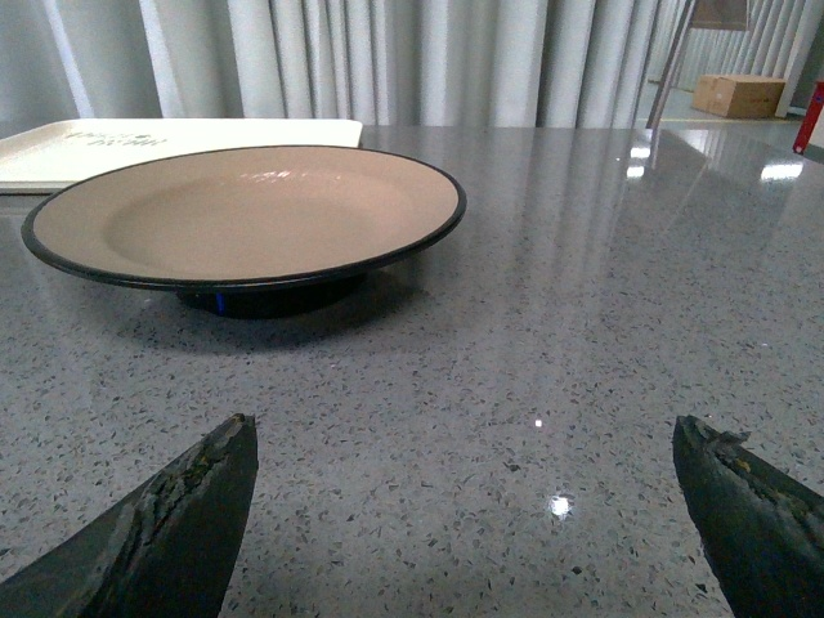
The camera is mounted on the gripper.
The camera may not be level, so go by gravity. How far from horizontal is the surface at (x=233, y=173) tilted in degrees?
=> 46°
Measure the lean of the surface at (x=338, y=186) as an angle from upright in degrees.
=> 61°
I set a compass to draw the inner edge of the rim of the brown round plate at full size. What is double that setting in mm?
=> 204 mm
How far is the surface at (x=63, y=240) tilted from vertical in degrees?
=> 62°
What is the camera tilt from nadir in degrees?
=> 60°
